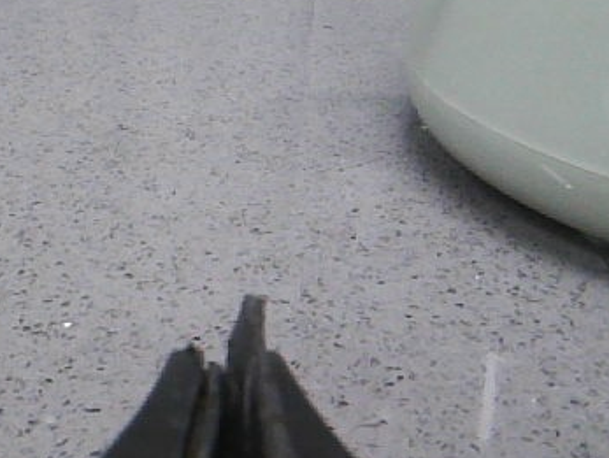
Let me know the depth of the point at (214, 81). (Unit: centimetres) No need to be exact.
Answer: 42cm
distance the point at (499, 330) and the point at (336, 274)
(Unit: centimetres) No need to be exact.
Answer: 5cm
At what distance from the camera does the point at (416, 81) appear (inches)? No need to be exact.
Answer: 13in
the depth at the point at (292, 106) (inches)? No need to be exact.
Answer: 16in
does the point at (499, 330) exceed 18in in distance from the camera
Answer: no
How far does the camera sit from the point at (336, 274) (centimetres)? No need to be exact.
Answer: 27cm
